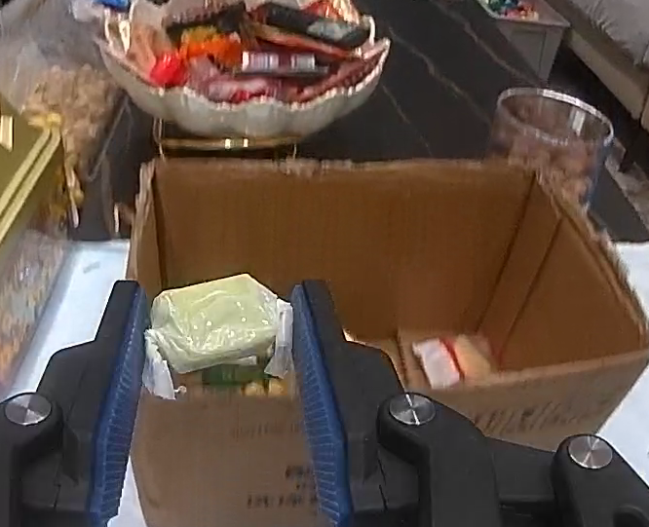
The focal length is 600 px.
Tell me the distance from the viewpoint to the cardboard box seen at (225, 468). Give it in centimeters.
The cardboard box seen at (225, 468) sits about 24.7 cm away.
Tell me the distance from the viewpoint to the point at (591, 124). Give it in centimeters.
The point at (591, 124) sits about 43.8 cm away.
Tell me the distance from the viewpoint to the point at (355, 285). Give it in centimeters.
The point at (355, 285) sits about 38.5 cm away.
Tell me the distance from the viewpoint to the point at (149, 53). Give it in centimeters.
The point at (149, 53) sits about 50.6 cm away.
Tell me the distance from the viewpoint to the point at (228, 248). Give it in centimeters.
The point at (228, 248) sits about 34.8 cm away.
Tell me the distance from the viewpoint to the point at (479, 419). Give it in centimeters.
The point at (479, 419) sits about 24.3 cm away.
